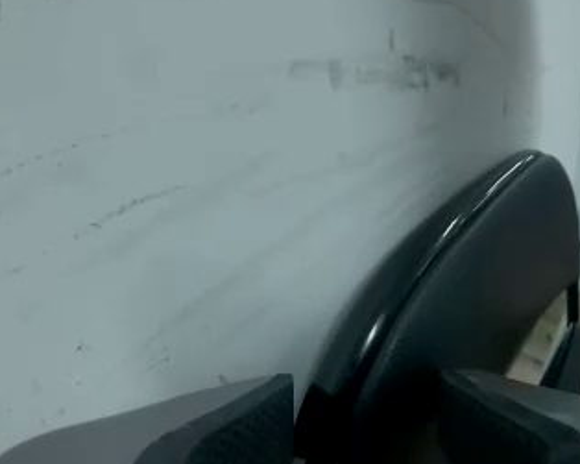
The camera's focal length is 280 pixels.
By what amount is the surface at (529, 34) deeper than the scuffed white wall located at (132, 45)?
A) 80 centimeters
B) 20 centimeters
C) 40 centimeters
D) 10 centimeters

D) 10 centimeters

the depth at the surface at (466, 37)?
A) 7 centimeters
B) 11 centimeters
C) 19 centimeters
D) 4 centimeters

B) 11 centimeters

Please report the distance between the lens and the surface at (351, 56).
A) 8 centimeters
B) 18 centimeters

A) 8 centimeters

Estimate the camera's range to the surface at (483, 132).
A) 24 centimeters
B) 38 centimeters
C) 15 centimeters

C) 15 centimeters

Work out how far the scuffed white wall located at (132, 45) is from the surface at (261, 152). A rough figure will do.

4 centimeters

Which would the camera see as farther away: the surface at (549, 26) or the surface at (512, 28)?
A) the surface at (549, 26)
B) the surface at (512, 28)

A) the surface at (549, 26)

